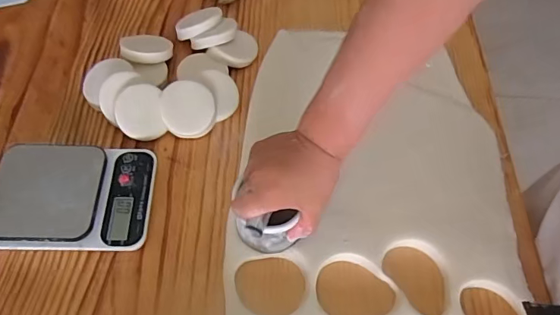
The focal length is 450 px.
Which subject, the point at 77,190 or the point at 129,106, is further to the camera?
the point at 129,106

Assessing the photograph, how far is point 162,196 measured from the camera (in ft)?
1.73

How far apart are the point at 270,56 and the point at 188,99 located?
0.13 meters

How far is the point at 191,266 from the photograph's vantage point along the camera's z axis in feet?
1.57

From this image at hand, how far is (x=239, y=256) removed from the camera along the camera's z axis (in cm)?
47.7

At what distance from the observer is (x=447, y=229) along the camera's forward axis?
0.51m

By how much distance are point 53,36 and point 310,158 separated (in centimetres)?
45.8

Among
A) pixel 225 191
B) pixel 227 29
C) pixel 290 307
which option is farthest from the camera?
pixel 227 29

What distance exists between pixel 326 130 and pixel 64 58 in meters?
0.43

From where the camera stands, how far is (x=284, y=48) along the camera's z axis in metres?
0.63

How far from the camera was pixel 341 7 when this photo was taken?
71.7cm

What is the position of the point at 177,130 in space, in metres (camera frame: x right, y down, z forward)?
(-0.130, -0.033, 0.567)

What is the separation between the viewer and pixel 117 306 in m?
0.46

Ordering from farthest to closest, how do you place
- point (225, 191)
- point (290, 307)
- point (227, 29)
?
point (227, 29)
point (225, 191)
point (290, 307)

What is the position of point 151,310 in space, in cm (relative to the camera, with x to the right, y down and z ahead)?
(-13.4, 15.9, 45.3)

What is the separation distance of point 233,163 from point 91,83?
21.7 centimetres

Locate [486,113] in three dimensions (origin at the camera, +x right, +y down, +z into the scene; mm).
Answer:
(269, -56, 599)

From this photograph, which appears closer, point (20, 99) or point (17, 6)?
point (20, 99)

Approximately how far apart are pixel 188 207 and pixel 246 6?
35.1 centimetres

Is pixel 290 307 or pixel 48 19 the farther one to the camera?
pixel 48 19

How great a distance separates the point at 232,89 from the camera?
595 mm

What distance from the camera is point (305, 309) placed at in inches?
17.60

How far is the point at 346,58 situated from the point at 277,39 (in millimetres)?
283
